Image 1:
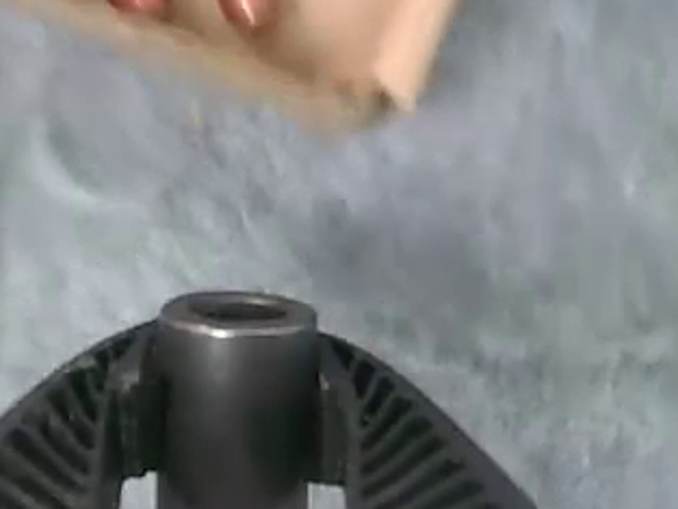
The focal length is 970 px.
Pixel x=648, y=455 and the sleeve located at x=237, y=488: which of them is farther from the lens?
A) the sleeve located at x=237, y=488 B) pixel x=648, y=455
B
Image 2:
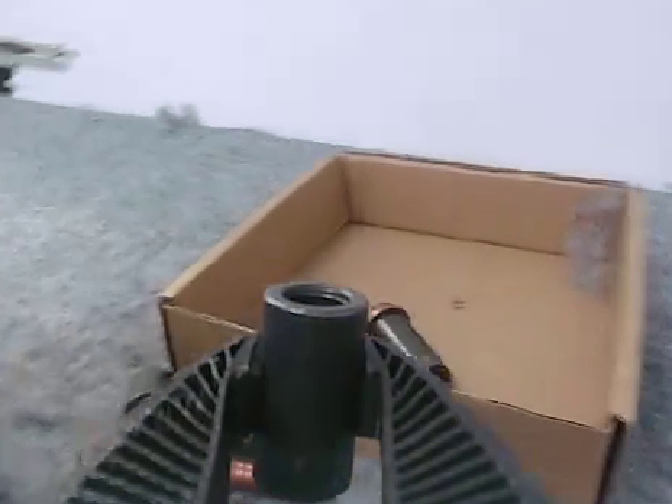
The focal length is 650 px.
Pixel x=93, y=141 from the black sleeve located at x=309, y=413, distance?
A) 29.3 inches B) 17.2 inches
B
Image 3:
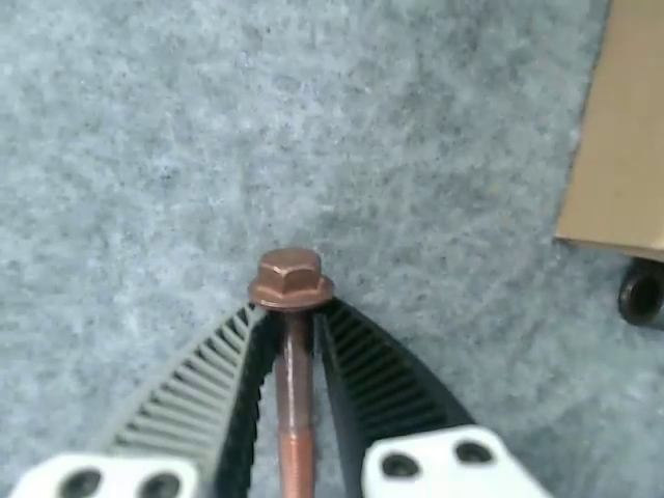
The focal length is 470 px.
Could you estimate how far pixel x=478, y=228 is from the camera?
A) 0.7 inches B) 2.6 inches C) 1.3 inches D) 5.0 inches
D
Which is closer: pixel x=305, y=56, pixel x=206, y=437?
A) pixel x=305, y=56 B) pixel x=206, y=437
B
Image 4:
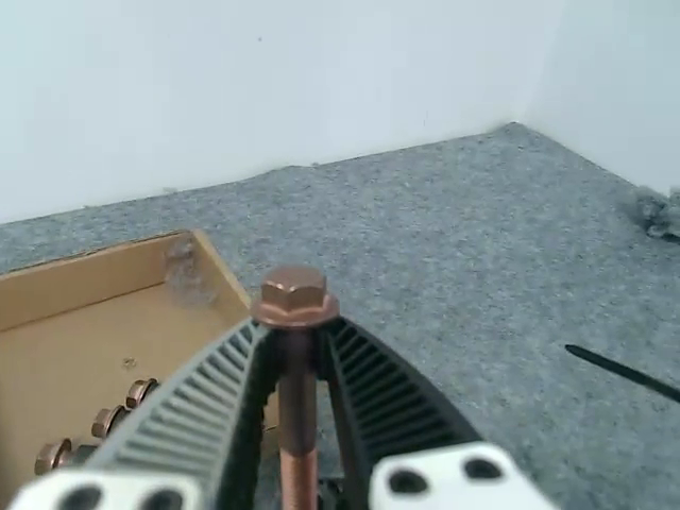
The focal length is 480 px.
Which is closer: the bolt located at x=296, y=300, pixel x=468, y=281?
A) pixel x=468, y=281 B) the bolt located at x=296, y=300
B
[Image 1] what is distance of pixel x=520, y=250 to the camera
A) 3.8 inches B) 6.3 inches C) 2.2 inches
B
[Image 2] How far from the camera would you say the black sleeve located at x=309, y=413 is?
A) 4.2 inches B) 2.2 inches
A
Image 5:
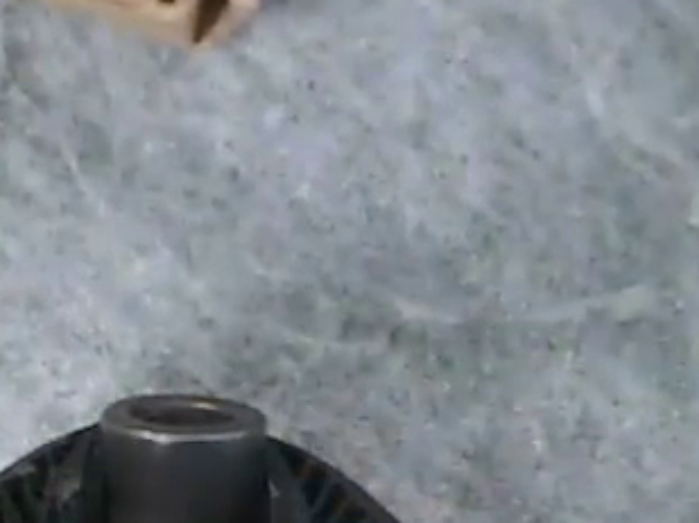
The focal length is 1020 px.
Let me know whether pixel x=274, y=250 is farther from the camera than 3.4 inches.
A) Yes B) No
A
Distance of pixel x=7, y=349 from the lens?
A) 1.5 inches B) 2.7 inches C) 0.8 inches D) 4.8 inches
D
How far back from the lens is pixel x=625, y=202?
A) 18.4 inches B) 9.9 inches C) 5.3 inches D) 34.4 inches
C
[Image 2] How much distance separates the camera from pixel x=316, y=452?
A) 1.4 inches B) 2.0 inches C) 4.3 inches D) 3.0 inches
C
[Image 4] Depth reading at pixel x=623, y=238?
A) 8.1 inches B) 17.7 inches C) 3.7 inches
B
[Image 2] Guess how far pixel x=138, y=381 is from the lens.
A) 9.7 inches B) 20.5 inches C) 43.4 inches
A
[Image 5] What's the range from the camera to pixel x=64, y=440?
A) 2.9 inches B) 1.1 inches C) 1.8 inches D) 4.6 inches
D
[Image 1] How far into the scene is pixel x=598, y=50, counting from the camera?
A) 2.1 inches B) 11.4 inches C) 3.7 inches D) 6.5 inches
D
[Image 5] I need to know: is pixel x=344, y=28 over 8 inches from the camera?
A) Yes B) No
B
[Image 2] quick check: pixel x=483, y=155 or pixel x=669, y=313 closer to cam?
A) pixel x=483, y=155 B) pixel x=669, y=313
B
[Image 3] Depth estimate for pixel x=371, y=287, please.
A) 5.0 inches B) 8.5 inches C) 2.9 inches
A
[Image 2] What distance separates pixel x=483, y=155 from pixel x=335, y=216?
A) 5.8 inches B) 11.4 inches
A
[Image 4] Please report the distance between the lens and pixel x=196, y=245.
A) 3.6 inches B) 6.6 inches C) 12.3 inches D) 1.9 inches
C
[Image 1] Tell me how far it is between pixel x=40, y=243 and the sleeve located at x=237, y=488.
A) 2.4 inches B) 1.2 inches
A
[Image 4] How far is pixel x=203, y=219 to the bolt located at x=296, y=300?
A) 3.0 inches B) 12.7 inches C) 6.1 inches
B
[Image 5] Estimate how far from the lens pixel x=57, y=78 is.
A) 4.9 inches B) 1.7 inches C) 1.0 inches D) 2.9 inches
A
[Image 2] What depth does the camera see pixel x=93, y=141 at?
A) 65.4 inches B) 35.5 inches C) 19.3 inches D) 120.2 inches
C
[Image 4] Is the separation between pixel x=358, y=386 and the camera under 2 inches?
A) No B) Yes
A
